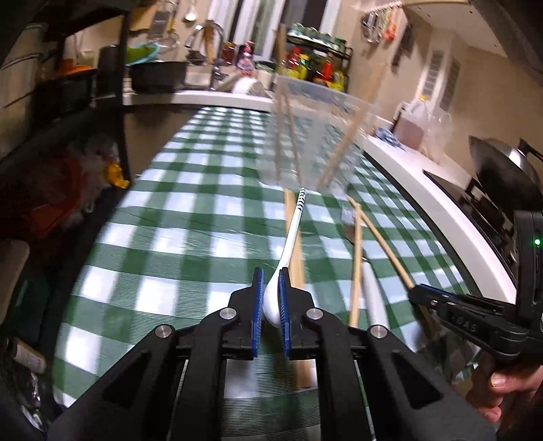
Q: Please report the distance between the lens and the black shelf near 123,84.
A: 18.6 inches
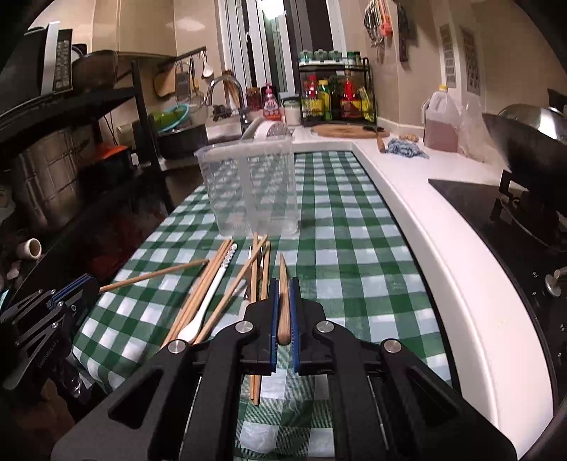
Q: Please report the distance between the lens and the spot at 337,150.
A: 28.6 inches
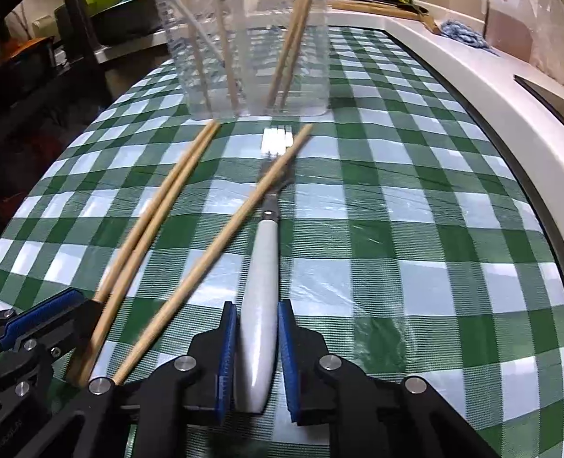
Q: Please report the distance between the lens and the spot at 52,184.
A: 8.6 inches
